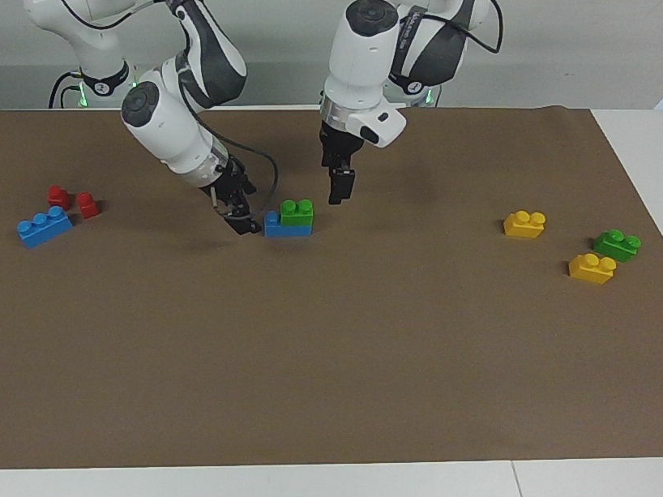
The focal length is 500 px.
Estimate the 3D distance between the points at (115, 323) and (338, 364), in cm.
41.2
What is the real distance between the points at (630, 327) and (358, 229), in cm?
53.0
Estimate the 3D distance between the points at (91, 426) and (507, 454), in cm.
67.0
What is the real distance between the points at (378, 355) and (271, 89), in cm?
136.5
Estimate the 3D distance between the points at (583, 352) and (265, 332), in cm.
57.6
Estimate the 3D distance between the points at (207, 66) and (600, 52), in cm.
187.9
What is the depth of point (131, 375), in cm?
86.0
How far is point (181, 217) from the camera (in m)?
1.053
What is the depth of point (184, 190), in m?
1.096
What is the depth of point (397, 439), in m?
0.807
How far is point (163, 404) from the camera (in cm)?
83.6
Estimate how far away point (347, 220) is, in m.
1.052
